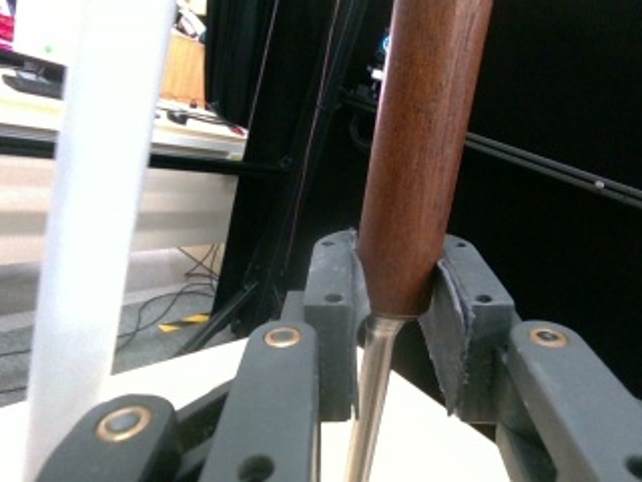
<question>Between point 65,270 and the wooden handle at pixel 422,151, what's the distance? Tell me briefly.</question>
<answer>approx 8.7 centimetres</answer>
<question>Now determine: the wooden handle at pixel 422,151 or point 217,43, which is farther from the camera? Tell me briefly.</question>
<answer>I'd go with point 217,43.</answer>
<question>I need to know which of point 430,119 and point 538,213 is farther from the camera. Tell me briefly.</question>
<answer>My answer is point 538,213.</answer>
